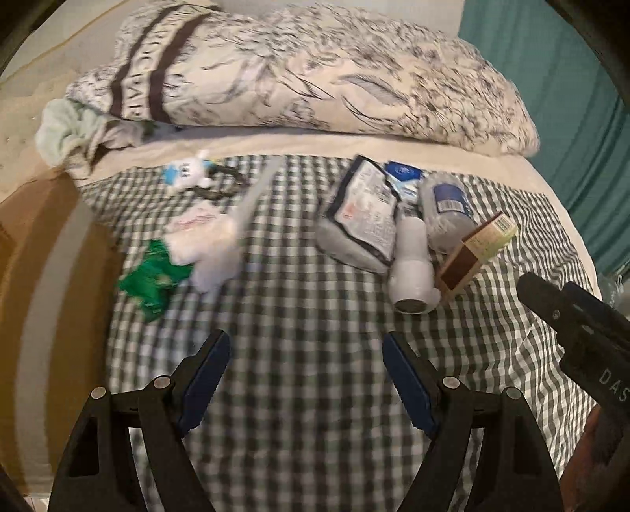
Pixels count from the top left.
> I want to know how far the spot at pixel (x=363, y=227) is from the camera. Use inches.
Around 8.6 in.
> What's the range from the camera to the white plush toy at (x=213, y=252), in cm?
18.7 cm, roughly.
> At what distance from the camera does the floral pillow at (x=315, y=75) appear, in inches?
Estimated at 10.8 in.
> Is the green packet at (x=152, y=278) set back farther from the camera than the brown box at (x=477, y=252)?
yep
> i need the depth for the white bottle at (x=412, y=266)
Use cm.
20.4 cm or so.
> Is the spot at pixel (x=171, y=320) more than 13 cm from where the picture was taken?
yep
